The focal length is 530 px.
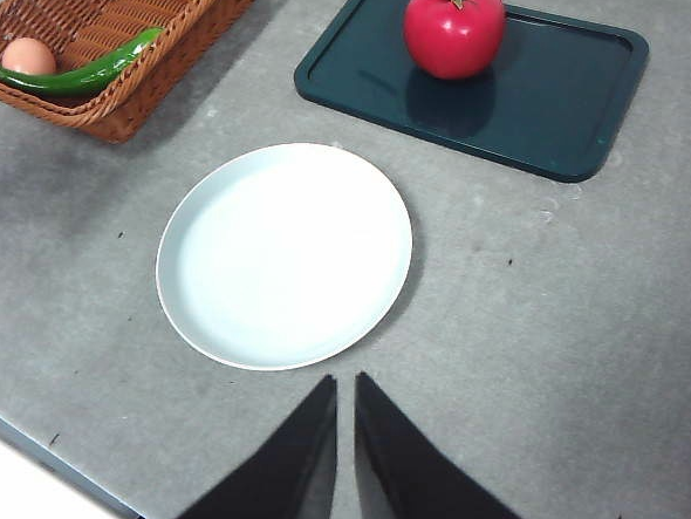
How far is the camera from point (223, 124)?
1.533 ft

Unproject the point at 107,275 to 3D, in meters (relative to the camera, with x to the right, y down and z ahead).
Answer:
(-0.183, 0.013, 0.406)

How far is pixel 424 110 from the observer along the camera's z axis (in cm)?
44.1

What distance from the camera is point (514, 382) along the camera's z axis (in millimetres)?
328

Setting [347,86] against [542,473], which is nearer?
[542,473]

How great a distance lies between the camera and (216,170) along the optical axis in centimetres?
41.5

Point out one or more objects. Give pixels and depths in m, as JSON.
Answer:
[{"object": "green pepper", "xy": [83, 69], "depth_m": 0.470}]

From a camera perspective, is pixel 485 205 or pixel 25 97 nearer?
pixel 485 205

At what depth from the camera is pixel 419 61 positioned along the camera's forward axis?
1.423 ft

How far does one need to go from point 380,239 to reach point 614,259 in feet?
0.521

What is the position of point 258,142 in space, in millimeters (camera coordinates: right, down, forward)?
(-75, -100, 453)

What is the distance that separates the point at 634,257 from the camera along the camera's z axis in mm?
358

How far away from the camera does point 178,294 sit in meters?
0.377

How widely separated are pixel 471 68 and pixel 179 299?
0.940ft

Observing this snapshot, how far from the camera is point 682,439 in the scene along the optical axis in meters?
0.301

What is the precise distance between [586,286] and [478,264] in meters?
0.070

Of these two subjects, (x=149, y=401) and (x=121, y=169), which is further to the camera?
(x=121, y=169)

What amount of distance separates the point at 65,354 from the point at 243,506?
36.0cm
